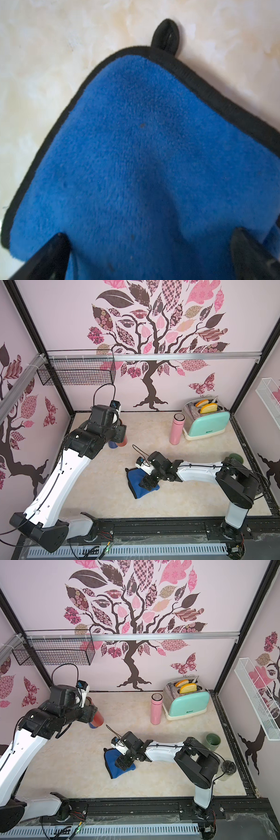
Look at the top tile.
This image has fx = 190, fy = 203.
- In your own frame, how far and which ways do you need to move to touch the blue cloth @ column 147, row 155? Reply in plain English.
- For the jaws to reach the blue cloth @ column 147, row 155, they need to travel 0.1 cm to the left, 3.3 cm up and 2.5 cm forward.
